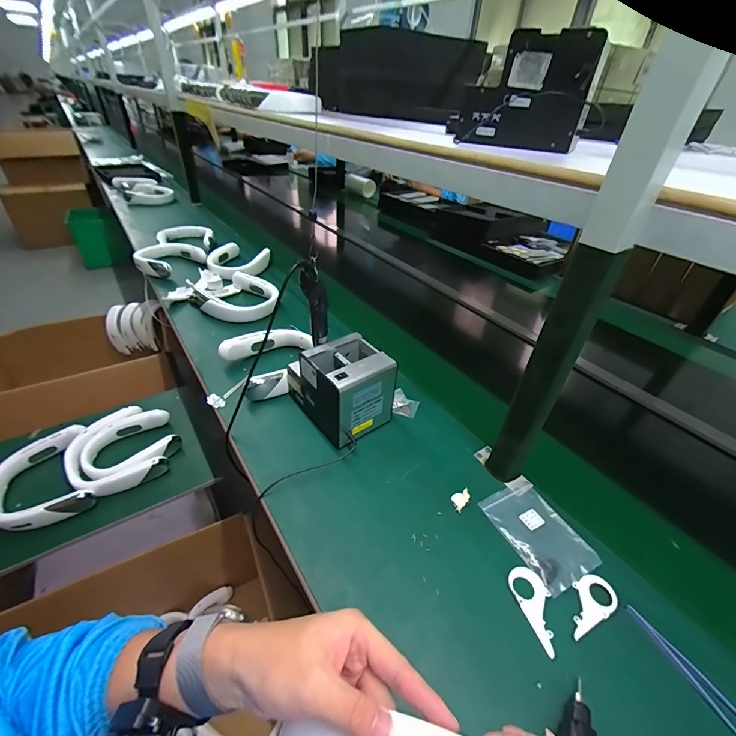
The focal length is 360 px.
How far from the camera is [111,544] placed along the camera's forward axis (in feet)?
3.57

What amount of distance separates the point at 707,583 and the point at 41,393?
1820 millimetres

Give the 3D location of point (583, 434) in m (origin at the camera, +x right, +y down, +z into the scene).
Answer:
(0.773, 0.240, 1.275)

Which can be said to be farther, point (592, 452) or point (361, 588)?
point (592, 452)

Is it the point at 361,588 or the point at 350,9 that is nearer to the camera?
the point at 361,588

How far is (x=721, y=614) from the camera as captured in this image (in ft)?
1.70

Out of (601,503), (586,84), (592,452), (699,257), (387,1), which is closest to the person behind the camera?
(699,257)

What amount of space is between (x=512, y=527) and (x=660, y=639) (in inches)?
7.56

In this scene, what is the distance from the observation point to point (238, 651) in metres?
0.26

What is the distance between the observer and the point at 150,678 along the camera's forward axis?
261mm

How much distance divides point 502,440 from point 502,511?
0.366 ft

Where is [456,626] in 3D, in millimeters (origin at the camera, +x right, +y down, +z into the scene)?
(107, 313, 430)

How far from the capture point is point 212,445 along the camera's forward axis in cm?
137.2

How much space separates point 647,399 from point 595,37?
3.854ft

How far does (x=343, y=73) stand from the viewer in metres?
1.22

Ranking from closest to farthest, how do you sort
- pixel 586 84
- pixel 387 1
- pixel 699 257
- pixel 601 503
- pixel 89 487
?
pixel 699 257 → pixel 586 84 → pixel 601 503 → pixel 89 487 → pixel 387 1

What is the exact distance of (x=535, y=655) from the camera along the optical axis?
1.356ft

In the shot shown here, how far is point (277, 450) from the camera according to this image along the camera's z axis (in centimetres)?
63.2

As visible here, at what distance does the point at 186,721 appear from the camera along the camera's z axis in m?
0.26

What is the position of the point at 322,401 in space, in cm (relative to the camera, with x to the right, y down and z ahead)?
(-8.1, 6.0, 63.0)

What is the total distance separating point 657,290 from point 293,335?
1.23 meters

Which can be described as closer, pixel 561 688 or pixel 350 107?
pixel 561 688

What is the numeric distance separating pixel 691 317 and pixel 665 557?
2.830 ft
